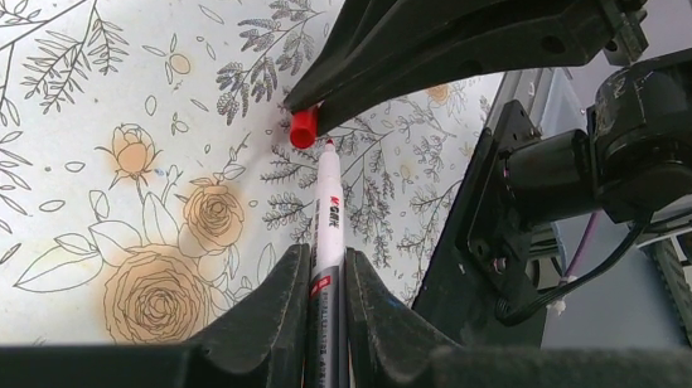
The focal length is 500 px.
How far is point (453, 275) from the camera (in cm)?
30.6
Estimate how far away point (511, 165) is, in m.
0.373
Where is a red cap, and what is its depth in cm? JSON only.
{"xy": [305, 120], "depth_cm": 20.8}
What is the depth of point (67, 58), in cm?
17.0
